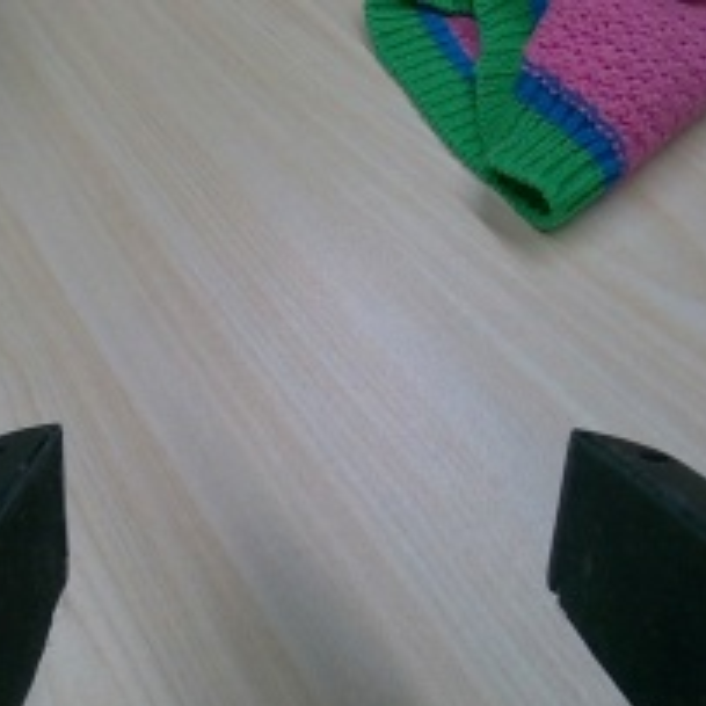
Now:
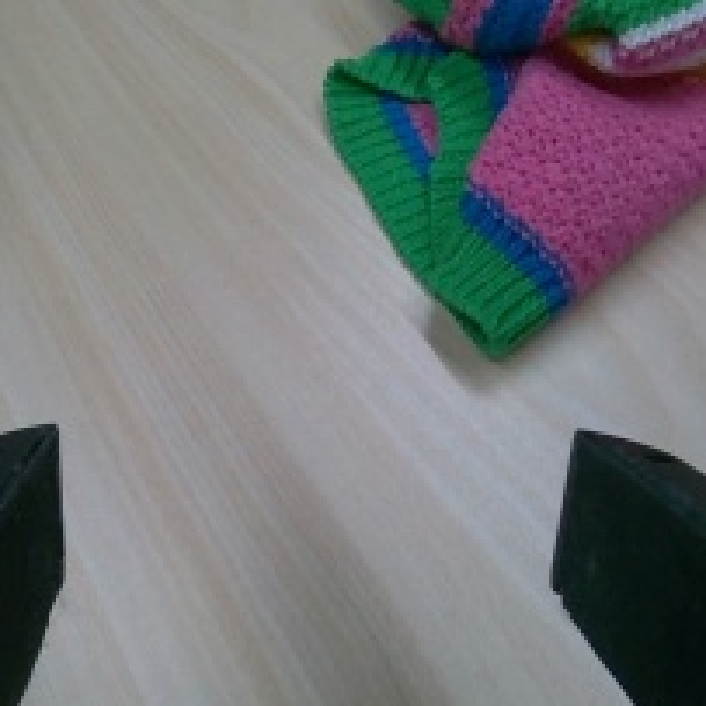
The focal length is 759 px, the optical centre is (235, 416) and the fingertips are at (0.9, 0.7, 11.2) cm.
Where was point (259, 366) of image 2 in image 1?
[317, 245]
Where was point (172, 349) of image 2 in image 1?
[227, 232]
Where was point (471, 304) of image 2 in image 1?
[531, 173]
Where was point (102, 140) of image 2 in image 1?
[140, 51]
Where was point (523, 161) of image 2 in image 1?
[577, 42]
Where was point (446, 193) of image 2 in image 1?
[493, 87]
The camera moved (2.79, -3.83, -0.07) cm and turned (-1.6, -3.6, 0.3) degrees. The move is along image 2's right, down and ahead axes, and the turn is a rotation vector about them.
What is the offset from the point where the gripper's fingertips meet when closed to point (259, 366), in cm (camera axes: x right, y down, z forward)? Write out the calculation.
In image 1: (317, 245)
Lens distortion: small
With the camera's turn undone = (317, 245) rotated by (1.6, 3.6, -0.3) degrees = (365, 220)
Parallax in y = 220 - 366 = -146 px
Pixels from centre = 220 - 416 = -196 px
Depth = (focal length * move down - pixels from centre * move ahead) / parallax = (759 * (-3.83) - (-196) * (-0.07)) / (-146) = (-2906.97 - 13.72) / (-146) = -2920.69 / (-146) = 20.0 cm
Right of the camera = (x - centre x) * depth / focal length = (259 - 235) * 20.0 / 759 = 0.6 cm
Down from the camera = (y - centre y) * depth / focal length = (366 - 416) * 20.0 / 759 = -1.3 cm
Offset = (right, down, depth) - fingertips = (0.6, -1.3, 20.0) - (0.9, 0.7, 11.2) = (-0.3, -2.0, 8.8) cm
If I closed now, would that point be between the fingertips? no
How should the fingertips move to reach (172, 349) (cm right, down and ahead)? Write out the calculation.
In image 1: (227, 232)
Lens distortion: small
With the camera's turn undone = (227, 232) rotated by (1.6, 3.6, -0.3) degrees = (274, 209)
Parallax in y = 209 - 349 = -140 px
Pixels from centre = 209 - 416 = -207 px
Depth = (focal length * move down - pixels from centre * move ahead) / parallax = (759 * (-3.83) - (-207) * (-0.07)) / (-140) = (-2906.97 - 14.49) / (-140) = -2921.46 / (-140) = 20.9 cm
Right of the camera = (x - centre x) * depth / focal length = (172 - 235) * 20.9 / 759 = -1.7 cm
Down from the camera = (y - centre y) * depth / focal length = (349 - 416) * 20.9 / 759 = -1.8 cm
Offset = (right, down, depth) - fingertips = (-1.7, -1.8, 20.9) - (0.9, 0.7, 11.2) = (-2.6, -2.5, 9.7) cm
If I closed now, would that point be between the fingertips? no
